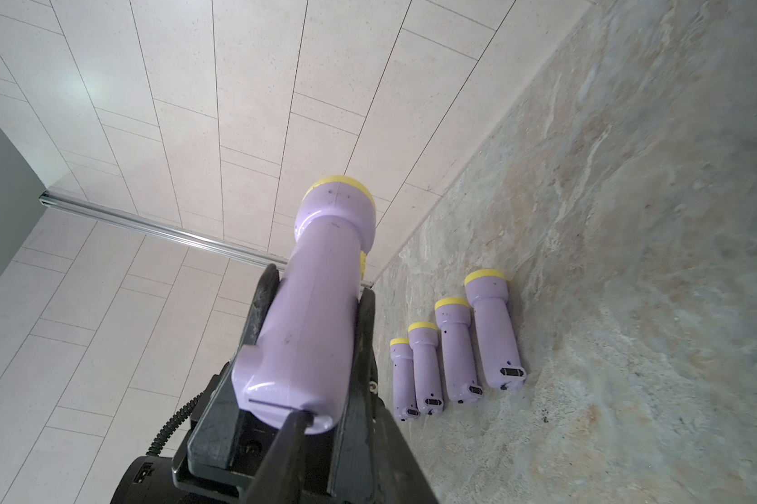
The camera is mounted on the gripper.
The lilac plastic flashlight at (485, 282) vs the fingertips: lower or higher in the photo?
higher
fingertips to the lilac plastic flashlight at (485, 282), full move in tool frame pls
right by 17.9 cm, then down by 11.0 cm, then forward by 25.0 cm
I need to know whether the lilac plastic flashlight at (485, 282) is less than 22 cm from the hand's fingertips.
no
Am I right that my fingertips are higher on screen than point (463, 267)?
no
